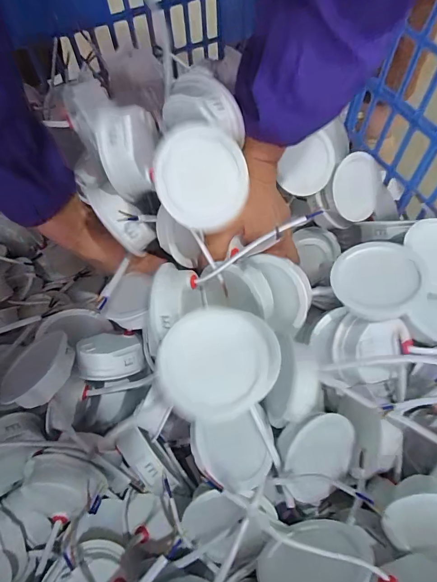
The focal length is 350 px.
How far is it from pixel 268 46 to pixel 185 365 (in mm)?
234

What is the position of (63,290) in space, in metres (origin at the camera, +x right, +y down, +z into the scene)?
(-0.186, 0.000, 0.423)

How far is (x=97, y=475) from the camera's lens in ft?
0.999

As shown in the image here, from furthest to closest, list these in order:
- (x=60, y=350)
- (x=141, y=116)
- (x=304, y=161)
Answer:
(x=304, y=161) → (x=60, y=350) → (x=141, y=116)

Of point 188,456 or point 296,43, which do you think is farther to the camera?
point 188,456

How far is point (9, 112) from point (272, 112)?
199 mm

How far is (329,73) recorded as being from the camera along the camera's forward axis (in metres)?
0.247

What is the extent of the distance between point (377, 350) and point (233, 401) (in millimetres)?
142

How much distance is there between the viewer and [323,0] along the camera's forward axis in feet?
0.735

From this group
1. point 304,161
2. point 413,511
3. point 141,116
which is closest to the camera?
point 413,511

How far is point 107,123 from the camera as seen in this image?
248 mm

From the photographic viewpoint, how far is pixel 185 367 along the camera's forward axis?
22.5 cm

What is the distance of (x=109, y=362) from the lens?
30.9 cm

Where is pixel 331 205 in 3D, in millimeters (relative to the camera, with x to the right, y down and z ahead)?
(125, -95, 391)

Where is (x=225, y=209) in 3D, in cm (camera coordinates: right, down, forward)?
(0.6, -6.2, 26.6)

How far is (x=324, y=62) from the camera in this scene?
244 millimetres

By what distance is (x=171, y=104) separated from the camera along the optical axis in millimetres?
268

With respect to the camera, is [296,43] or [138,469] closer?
[296,43]

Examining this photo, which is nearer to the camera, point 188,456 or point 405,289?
point 405,289

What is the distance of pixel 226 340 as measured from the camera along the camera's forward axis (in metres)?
0.230

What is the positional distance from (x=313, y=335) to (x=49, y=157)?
273 millimetres

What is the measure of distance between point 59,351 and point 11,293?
0.457 feet

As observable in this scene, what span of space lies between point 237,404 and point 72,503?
0.600ft
